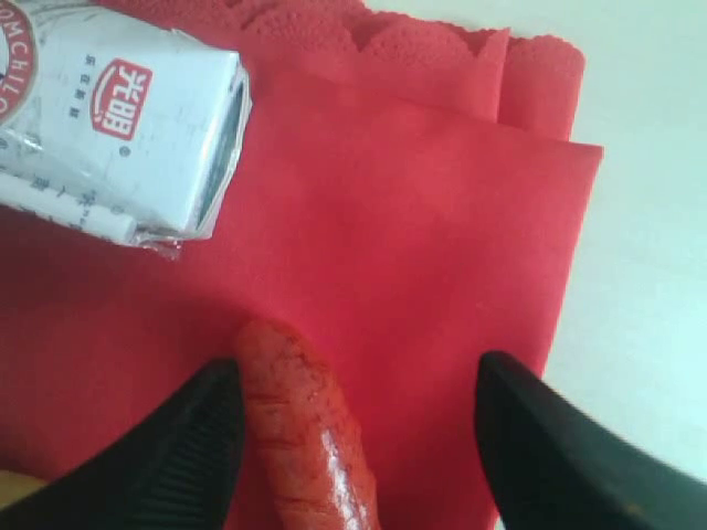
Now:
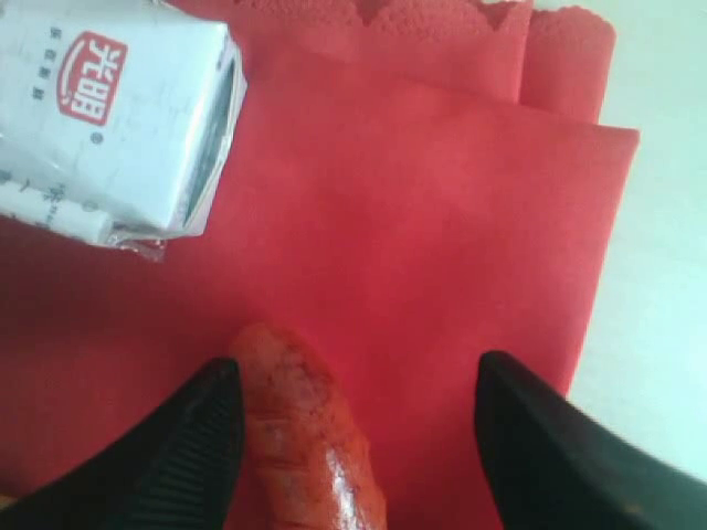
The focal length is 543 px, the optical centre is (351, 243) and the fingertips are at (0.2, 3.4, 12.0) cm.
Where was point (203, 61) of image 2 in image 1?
[217, 84]
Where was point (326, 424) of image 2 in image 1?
[322, 408]
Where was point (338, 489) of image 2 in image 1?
[332, 467]
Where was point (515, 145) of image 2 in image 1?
[492, 159]
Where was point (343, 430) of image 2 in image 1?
[337, 414]
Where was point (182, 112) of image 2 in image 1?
[199, 129]
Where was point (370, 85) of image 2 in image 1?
[363, 104]
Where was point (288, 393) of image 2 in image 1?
[288, 380]
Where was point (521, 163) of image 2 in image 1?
[498, 175]
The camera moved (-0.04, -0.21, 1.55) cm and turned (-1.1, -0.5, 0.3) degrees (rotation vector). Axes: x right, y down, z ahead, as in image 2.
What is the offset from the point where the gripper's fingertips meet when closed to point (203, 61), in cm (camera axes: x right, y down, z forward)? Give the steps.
In image 1: (217, 84)
Lens distortion: small
Without the rotation = (217, 84) rotated by (1.1, 0.5, -0.3) degrees = (220, 74)
Parallax in x = 220 - 203 = 17 px
Pixels from centre = 220 - 351 = -131 px
Depth = (focal length * move right - pixels from centre * move ahead) / parallax = (543 * (-0.04) - (-131) * 1.55) / 17 = (-21.72 - (-203.05)) / 17 = 181.33 / 17 = 10.7 cm
Right of the camera = (x - centre x) * depth / focal length = (203 - 351) * 10.7 / 543 = -2.9 cm
Down from the camera = (y - centre y) * depth / focal length = (61 - 243) * 10.7 / 543 = -3.6 cm
Offset = (right, down, depth) - fingertips = (-2.9, -3.6, 10.7) - (0.2, 3.4, 12.0) = (-3.1, -7.0, -1.3) cm
Between the fingers? no
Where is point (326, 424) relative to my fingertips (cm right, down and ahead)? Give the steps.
In image 1: (322, 408)
Lens distortion: small
Without the rotation = (322, 408) rotated by (1.1, 0.5, -0.3) degrees = (328, 397)
Parallax in y = 397 - 424 = -27 px
Pixels from centre = 397 - 243 = 154 px
Depth = (focal length * move down - pixels from centre * move ahead) / parallax = (543 * (-0.21) - 154 * 1.55) / (-27) = (-114.03 - 238.7) / (-27) = -352.73 / (-27) = 13.1 cm
Right of the camera = (x - centre x) * depth / focal length = (326 - 351) * 13.1 / 543 = -0.6 cm
Down from the camera = (y - centre y) * depth / focal length = (424 - 243) * 13.1 / 543 = 4.4 cm
Offset = (right, down, depth) - fingertips = (-0.6, 4.4, 13.1) - (0.2, 3.4, 12.0) = (-0.8, 1.0, 1.1) cm
Between the fingers? maybe
